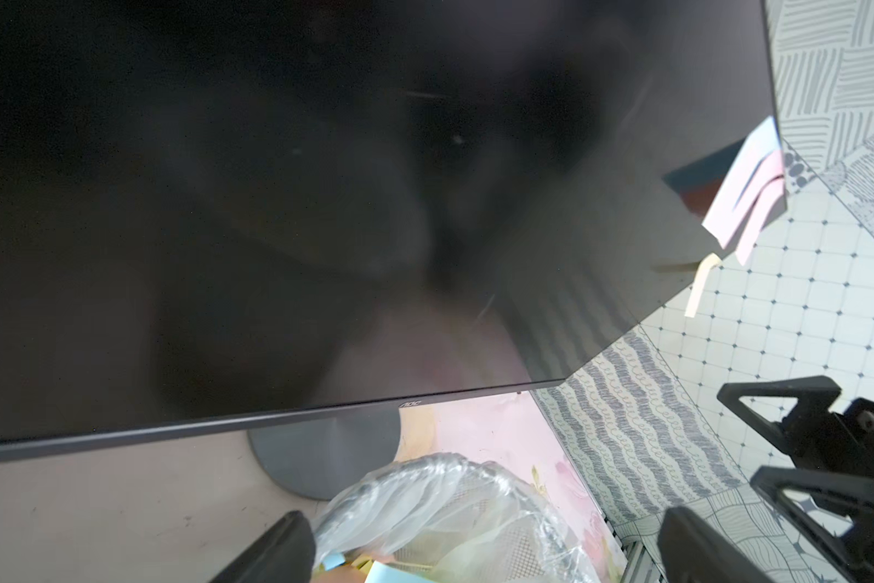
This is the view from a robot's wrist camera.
Along the direction of approach, how far does the black monitor lie ahead of the tips? No need to be exact.
91 mm
In which direction and by how much should the end effector translate sideways to align with the black monitor? No need to be exact.
left: 74 mm
Up or down from the gripper's aim in the wrist cam: how far to the black monitor? No need to be exact.
up: 58 mm
